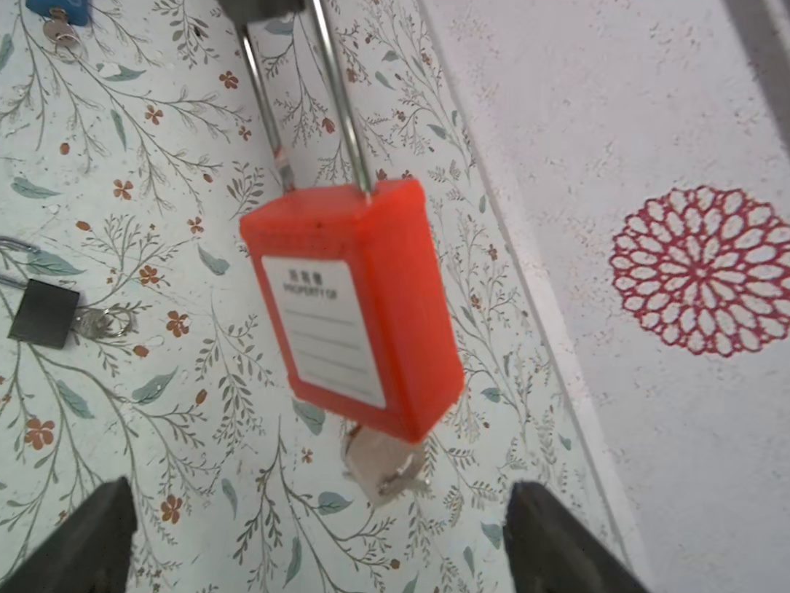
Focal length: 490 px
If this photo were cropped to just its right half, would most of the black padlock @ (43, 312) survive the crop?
No
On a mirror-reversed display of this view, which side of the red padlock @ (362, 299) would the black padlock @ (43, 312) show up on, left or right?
Right
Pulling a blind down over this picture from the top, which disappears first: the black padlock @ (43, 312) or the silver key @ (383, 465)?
The black padlock
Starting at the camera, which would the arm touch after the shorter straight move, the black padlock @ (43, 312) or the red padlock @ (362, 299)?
The red padlock
